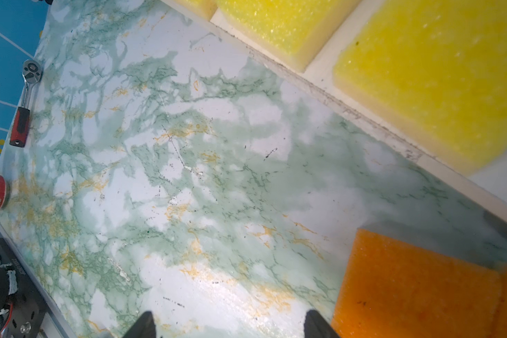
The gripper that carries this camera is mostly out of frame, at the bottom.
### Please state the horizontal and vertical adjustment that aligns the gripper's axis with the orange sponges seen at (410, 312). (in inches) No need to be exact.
right 4 in, then down 1 in

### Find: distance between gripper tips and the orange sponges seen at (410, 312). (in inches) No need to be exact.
4 in

